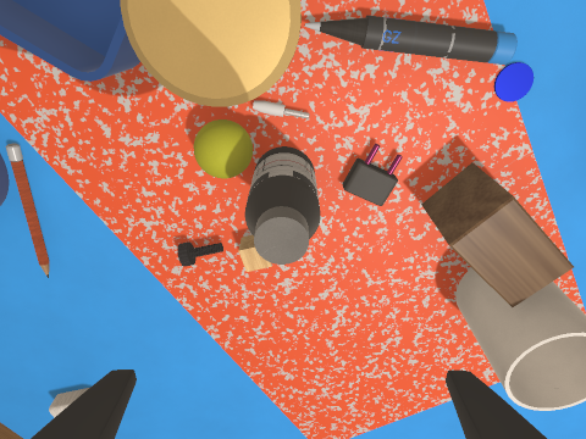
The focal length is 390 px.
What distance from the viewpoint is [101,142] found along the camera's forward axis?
0.289 metres

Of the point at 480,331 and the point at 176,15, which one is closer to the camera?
the point at 176,15

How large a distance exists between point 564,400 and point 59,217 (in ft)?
1.344

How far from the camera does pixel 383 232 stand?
0.324 meters

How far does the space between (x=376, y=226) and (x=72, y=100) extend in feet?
0.793

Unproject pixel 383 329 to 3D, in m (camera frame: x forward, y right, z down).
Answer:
(0.373, 0.087, 0.105)

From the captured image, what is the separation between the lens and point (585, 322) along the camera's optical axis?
26.2 centimetres

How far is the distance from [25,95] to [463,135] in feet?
1.015

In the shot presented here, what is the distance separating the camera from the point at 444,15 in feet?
0.821

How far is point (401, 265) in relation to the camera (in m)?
0.339

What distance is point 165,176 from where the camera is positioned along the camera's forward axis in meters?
0.301

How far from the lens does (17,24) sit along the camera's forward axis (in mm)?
221

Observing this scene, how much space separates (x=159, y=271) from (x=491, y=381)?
34.9cm

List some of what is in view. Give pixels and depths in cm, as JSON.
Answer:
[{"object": "ball", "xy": [222, 149], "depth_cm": 25.1}, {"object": "bottle", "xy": [282, 205], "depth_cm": 22.0}, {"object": "marker", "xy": [423, 38], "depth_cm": 23.9}, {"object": "plug", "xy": [277, 109], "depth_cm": 27.0}, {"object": "can", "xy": [214, 45], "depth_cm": 14.7}, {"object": "cube", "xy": [252, 255], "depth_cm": 30.9}]

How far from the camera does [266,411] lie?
0.427 m

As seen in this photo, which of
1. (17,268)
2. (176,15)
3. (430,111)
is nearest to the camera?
(176,15)

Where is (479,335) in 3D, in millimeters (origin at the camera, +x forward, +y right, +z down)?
(309, 147, 92)
